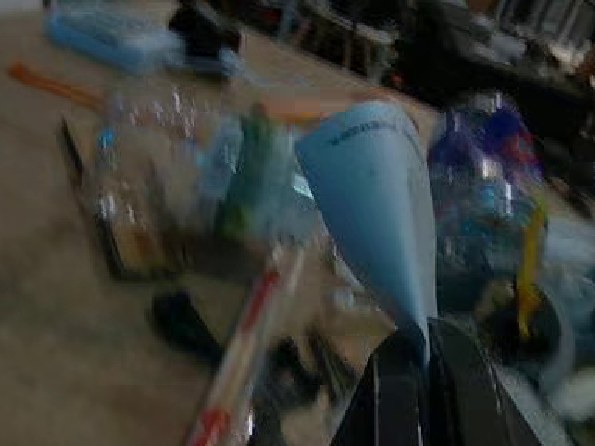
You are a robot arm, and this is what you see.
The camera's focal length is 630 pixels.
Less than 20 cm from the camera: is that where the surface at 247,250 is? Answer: nope
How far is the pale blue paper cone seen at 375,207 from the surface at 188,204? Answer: 0.172 m or so.
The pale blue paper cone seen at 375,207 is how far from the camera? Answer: Around 0.109 m.
